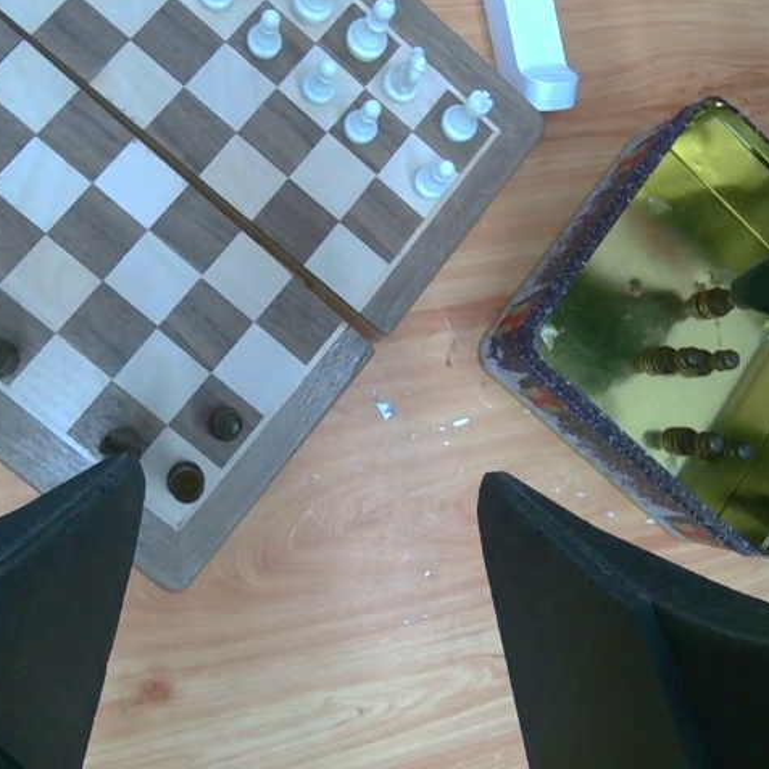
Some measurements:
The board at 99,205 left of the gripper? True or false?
true
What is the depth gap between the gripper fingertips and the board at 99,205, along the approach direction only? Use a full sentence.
The approach depth from the fingertips to the board at 99,205 is about 6.7 inches.
